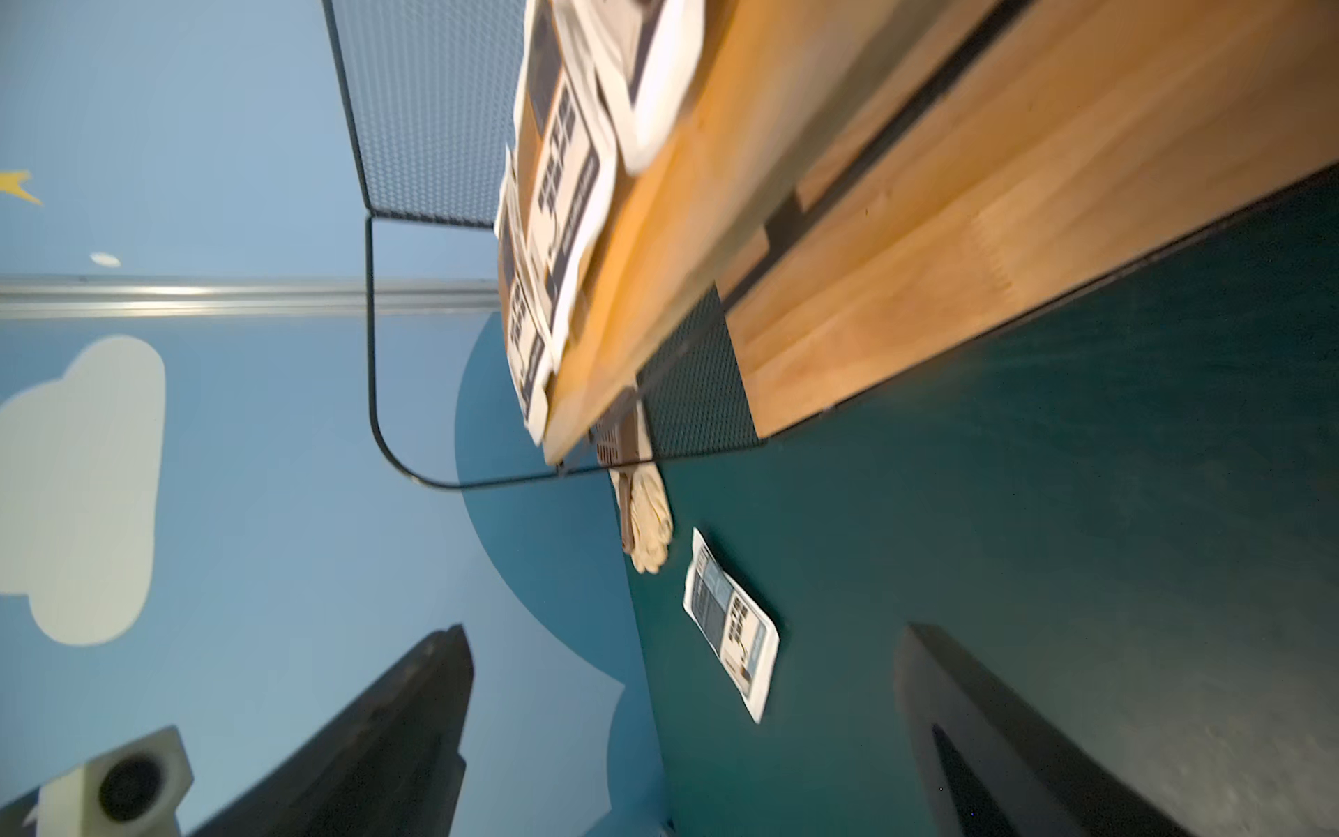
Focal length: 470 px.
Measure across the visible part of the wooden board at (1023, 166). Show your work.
True span ≈ 9.2 cm
Opposite edges: (975, 67), (1080, 284)
Span in the image = √((1080 - 975)² + (284 - 67)²) = 241 px
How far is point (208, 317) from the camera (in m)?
0.58
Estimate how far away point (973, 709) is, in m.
0.07
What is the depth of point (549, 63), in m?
0.15
